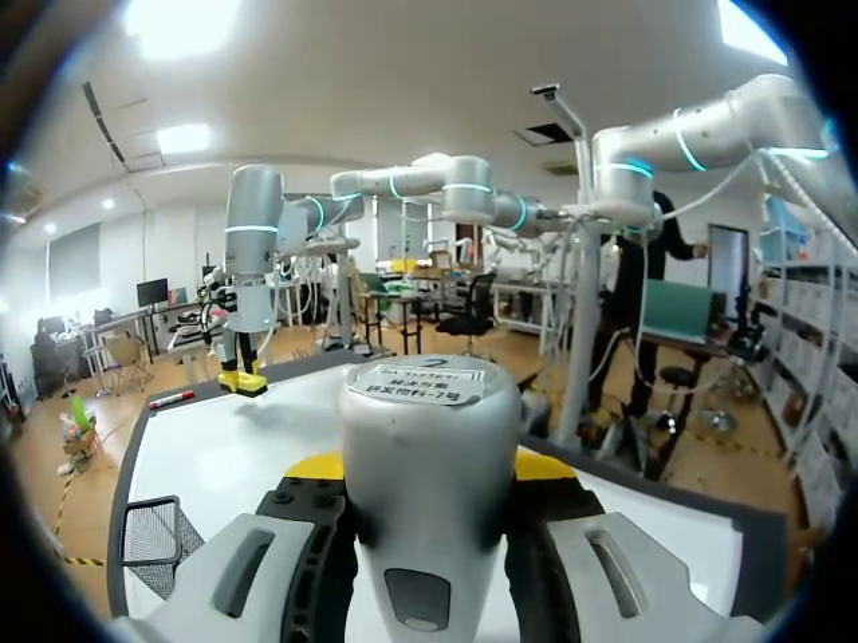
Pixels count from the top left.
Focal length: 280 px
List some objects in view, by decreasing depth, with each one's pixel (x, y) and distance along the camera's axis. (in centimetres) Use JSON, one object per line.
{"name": "laptop", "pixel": [373, 283], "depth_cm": 265.9}
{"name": "black office chair", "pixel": [476, 318], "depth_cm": 254.7}
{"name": "round stool", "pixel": [665, 419], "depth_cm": 138.6}

